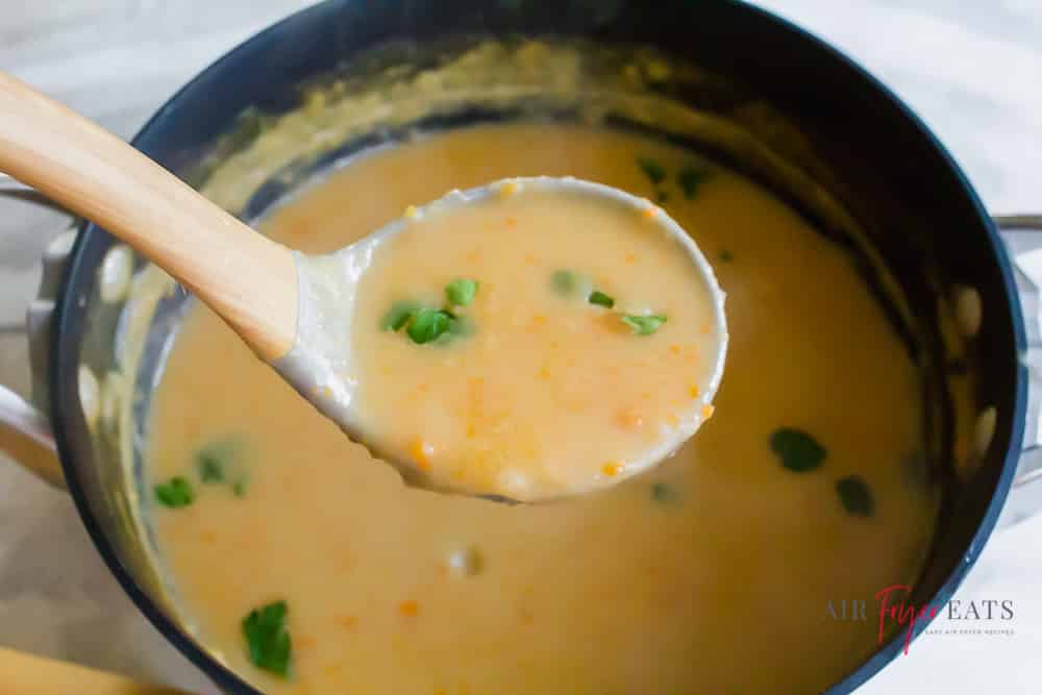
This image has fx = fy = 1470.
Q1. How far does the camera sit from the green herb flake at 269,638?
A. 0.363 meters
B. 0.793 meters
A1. A

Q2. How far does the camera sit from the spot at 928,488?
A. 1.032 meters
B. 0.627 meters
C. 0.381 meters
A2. C

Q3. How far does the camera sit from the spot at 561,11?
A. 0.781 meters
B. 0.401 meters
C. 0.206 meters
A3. B

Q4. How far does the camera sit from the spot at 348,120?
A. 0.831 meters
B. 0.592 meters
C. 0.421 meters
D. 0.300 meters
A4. C

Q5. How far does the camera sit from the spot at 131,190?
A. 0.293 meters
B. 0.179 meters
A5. A

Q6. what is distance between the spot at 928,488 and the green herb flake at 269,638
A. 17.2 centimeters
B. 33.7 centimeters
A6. A

